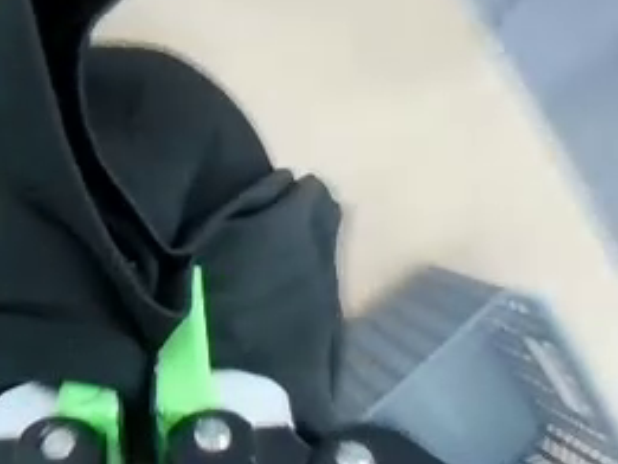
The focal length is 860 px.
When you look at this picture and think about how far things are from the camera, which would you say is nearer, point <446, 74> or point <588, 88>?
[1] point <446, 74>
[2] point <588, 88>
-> [1] point <446, 74>
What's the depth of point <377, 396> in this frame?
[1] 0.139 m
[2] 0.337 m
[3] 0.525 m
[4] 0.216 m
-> [3] 0.525 m
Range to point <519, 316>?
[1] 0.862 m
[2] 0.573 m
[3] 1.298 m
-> [2] 0.573 m
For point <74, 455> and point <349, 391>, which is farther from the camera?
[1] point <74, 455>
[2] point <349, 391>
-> [2] point <349, 391>
